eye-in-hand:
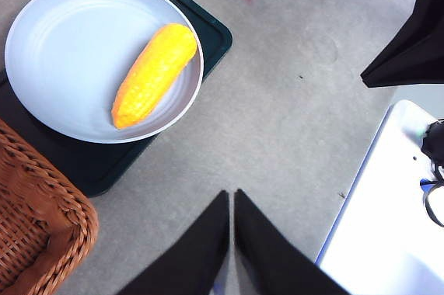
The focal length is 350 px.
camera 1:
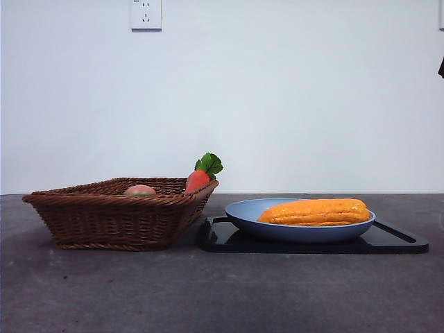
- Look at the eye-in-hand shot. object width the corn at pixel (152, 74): 45 mm
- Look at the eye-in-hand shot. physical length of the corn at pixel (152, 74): 140 mm
